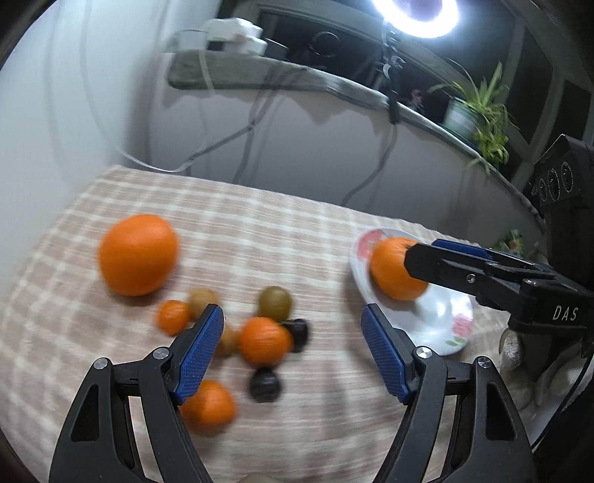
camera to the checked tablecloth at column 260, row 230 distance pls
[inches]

10.3 in

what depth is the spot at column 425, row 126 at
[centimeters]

38.3 cm

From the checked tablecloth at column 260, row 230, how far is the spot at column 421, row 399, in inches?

9.3 in

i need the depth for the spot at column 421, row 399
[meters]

0.048 m

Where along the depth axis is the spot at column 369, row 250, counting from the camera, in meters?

0.255 m

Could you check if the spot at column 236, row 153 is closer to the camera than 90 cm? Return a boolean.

true

